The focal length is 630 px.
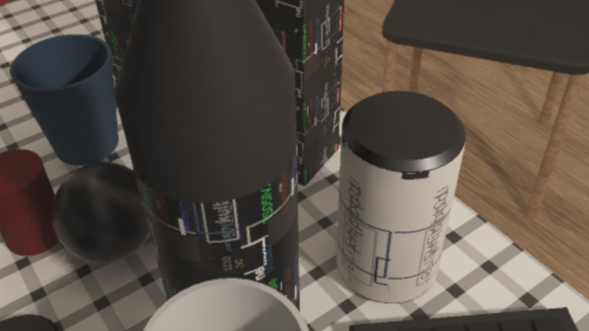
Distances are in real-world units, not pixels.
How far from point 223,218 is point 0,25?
51.0 cm

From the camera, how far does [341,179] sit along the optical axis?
363 mm

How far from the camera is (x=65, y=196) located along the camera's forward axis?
392mm

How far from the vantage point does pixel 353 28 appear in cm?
223.2

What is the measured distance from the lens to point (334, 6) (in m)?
0.407

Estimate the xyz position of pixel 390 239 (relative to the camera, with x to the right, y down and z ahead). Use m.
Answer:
(0.053, 0.041, 0.357)

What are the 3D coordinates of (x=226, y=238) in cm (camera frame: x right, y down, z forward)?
(-3.0, 3.2, 27.9)

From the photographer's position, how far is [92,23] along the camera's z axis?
2.161ft

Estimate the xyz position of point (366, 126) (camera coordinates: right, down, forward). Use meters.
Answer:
(0.039, -0.021, 0.340)

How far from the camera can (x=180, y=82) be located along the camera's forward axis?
0.231 m

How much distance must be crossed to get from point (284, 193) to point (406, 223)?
9.1cm

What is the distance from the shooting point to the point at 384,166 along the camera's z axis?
1.059 ft

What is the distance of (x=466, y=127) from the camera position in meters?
1.830

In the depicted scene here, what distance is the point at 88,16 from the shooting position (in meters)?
0.670
